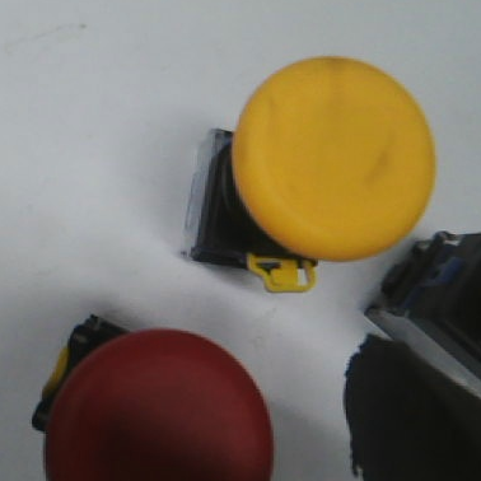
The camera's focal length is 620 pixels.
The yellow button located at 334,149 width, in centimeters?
3.8cm.

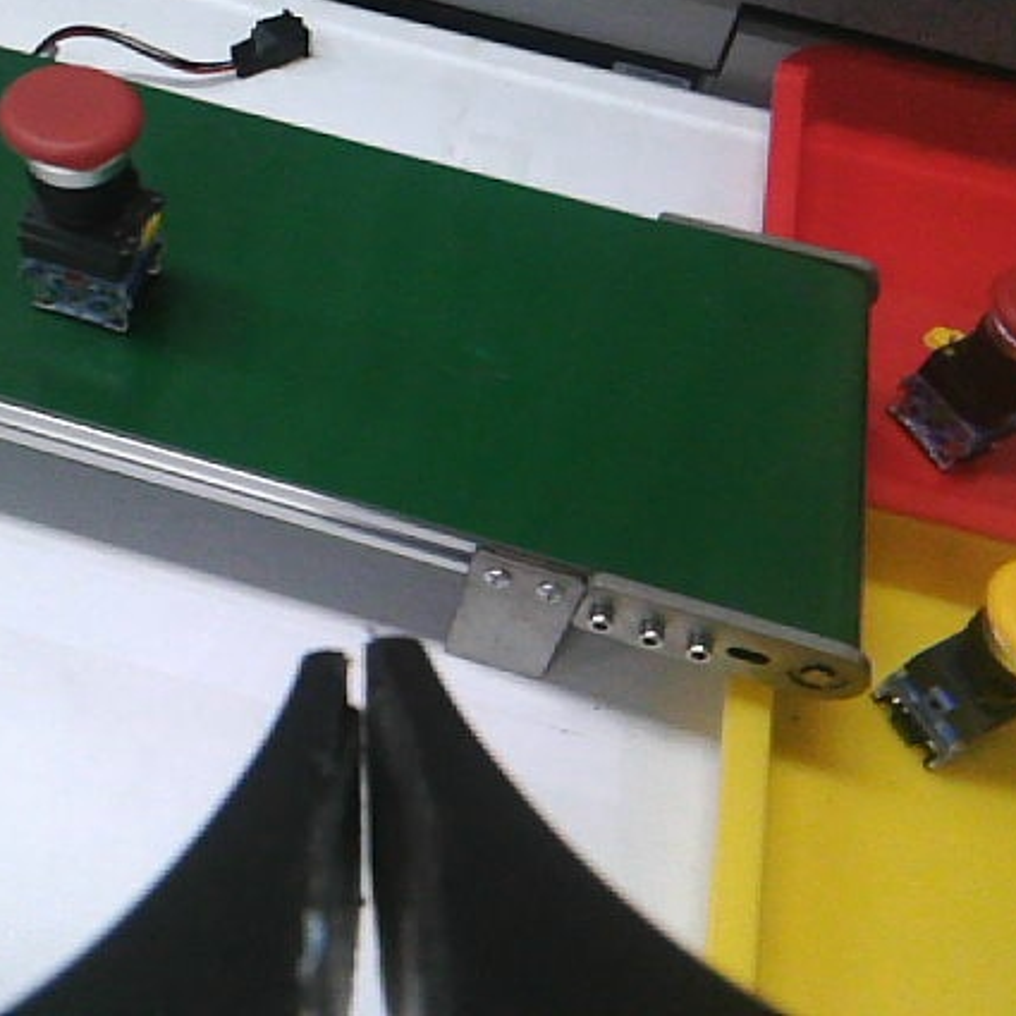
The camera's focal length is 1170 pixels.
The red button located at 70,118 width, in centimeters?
3.8cm.

